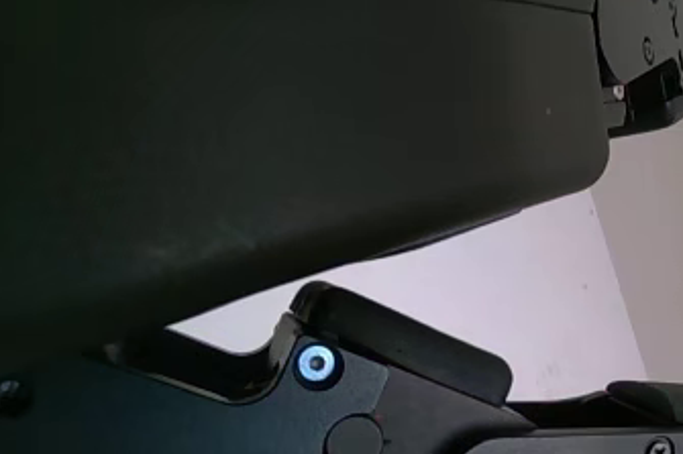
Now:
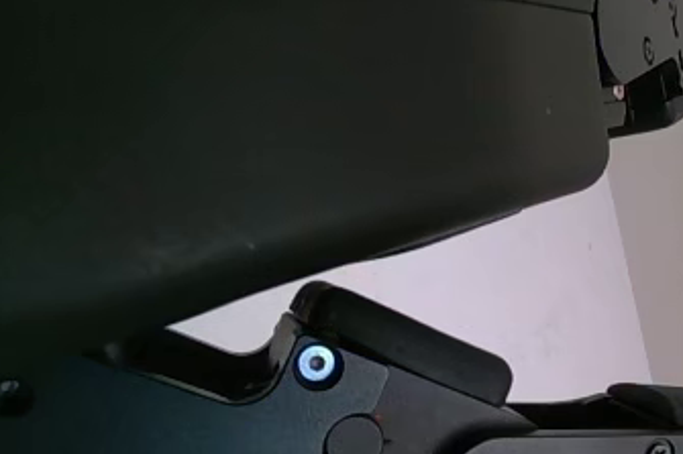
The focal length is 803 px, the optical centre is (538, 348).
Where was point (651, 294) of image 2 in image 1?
[650, 321]
